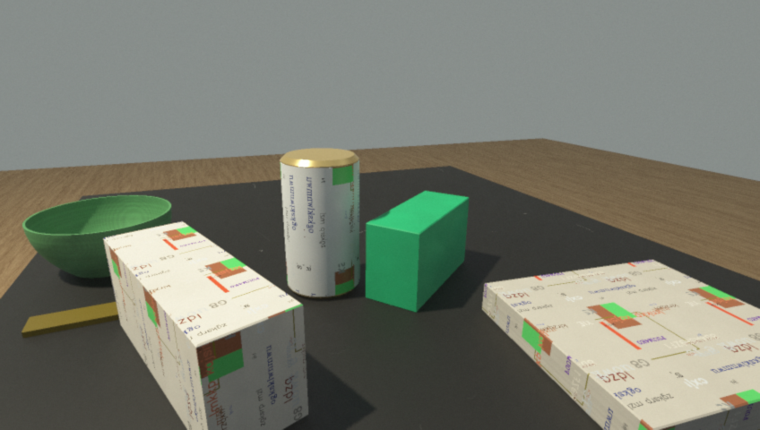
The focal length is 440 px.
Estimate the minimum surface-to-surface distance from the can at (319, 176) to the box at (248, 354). 2.7 inches
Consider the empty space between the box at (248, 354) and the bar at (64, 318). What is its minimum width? 0.3 inches
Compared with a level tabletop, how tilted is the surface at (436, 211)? 0 deg
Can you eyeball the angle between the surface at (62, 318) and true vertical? 90 deg
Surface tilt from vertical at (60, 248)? 13 deg
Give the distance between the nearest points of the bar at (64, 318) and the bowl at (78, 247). 2.0 inches
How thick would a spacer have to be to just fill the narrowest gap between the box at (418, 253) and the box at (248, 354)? 4.5 inches
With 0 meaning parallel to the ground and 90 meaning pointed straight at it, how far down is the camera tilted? 18 deg
